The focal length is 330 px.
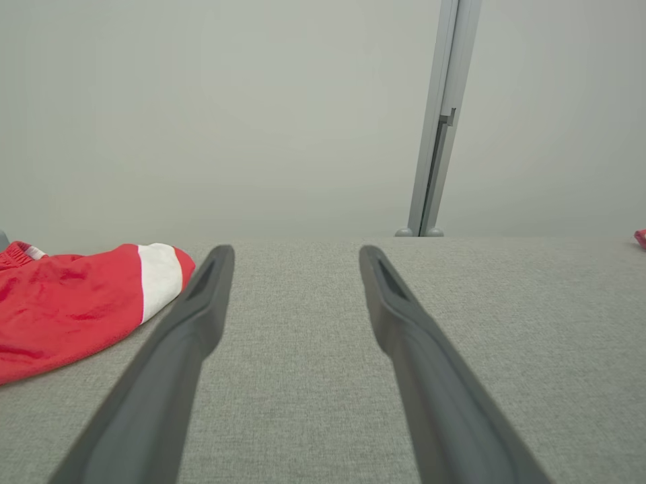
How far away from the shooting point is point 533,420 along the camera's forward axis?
0.215 metres

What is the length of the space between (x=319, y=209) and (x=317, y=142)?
0.490ft

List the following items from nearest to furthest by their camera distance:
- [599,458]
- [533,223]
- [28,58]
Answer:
[599,458] < [28,58] < [533,223]

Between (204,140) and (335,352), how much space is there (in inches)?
21.69

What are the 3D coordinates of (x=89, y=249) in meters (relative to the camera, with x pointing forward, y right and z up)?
(0.758, -0.564, -0.018)

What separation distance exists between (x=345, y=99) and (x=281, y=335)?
20.03 inches

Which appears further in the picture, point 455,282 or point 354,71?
point 354,71

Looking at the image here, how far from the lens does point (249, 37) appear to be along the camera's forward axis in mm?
572

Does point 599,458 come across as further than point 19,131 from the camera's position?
No

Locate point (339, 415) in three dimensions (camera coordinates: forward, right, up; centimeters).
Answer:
(21.5, 1.1, -11.3)

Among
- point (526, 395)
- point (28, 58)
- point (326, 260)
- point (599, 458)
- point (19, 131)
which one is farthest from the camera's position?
point (19, 131)

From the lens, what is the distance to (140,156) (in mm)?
661

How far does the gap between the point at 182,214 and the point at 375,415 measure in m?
0.646

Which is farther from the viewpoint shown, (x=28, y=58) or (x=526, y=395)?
(x=28, y=58)

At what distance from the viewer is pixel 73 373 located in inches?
9.37

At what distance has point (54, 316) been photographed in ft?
0.868

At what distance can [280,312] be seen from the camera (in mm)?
301

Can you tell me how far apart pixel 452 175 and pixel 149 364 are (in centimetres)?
74.5

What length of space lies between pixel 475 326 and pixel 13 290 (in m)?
0.412

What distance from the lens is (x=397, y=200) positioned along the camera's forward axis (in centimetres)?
74.0

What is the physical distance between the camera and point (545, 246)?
1.440 ft

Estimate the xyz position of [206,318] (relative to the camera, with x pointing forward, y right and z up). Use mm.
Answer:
(78, -28, -19)

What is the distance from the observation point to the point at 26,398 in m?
0.218
